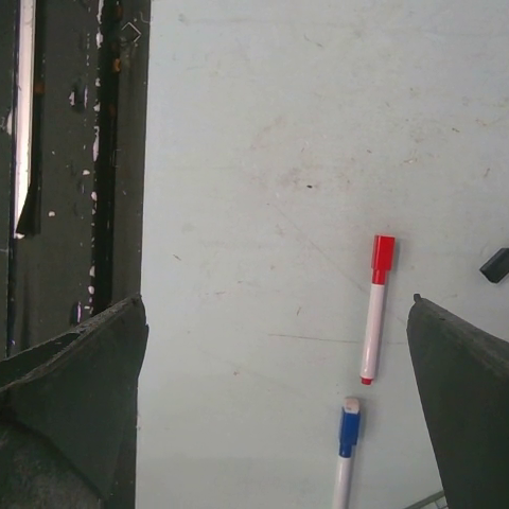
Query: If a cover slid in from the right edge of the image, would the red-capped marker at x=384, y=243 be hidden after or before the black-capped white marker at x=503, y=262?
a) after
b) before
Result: a)
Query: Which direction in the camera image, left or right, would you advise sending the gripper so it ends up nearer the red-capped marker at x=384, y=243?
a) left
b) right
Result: b)
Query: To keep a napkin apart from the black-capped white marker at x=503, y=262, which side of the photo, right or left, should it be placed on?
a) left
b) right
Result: a)
